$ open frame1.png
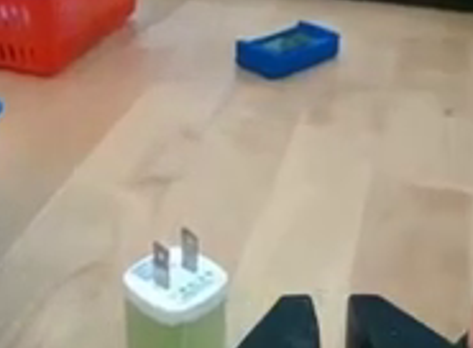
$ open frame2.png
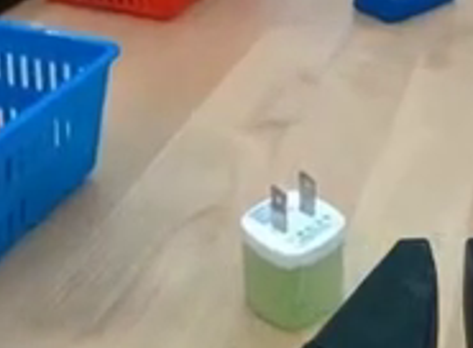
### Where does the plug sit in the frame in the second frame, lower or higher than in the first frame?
higher

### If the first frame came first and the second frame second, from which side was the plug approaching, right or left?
left

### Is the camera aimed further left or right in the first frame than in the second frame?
right

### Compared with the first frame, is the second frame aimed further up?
no

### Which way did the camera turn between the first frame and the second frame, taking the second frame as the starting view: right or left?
right

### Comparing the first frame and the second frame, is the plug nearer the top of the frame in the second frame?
yes

